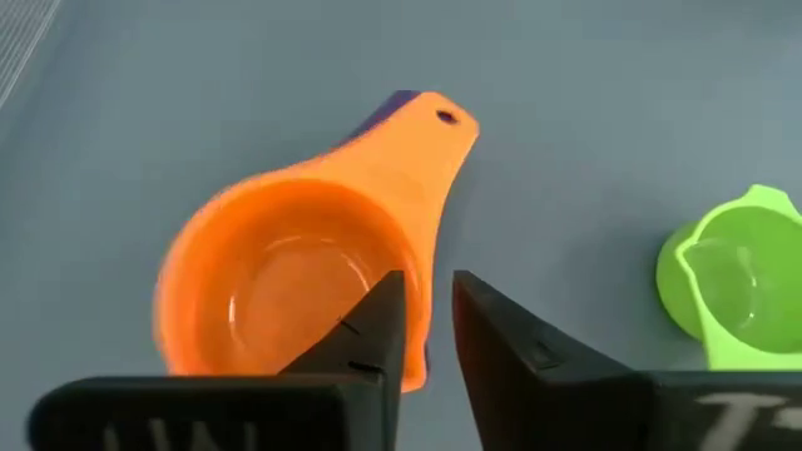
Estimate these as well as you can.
Q1. When the green cup at (731, 257) is moved to the orange cup at (296, 238), does it go right or left in the photo?
A1. Left.

Q2. Would going 8.8 cm forward leave the gripper's fingertips short of the orange cup at (296, 238)?
A2. No.

